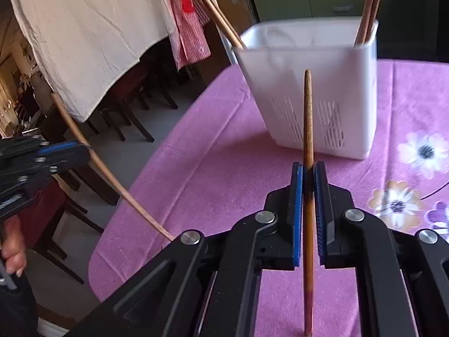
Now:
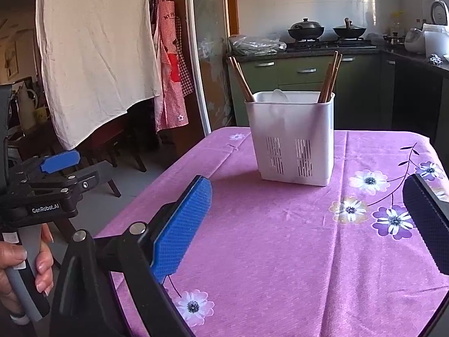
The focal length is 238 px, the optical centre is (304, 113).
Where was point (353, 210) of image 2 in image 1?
[401, 207]
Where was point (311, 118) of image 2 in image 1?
[339, 70]
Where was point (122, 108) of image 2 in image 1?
[134, 57]
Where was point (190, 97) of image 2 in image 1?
[209, 26]
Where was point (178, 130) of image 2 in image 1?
[202, 63]
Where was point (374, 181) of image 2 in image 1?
[432, 153]
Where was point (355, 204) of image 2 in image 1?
[404, 195]
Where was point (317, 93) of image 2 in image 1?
[348, 22]
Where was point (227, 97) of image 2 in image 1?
[253, 16]
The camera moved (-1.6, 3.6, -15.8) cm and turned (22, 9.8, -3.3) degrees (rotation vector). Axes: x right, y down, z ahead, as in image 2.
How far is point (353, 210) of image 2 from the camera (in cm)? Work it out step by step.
Same point in image 1: (401, 207)
Lens distortion: too large to triangulate
Depth by eye ≈ 34.6 cm
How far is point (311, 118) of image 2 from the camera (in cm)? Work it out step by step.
Same point in image 1: (339, 70)
Lens distortion: small
Without the rotation = (339, 70) rotated by (-22, -9.8, 3.3) degrees = (297, 164)
Shift in y = 164 - 118 = 46 px
Pixels from centre = 164 - 113 = 51 px
Depth = (focal length · move down - pixels from centre · move ahead) / shift = (238 · 3.6 - 51 · (-15.8)) / 46 = (856.8 - (-805.8)) / 46 = 1662.6 / 46 = 36.1 cm
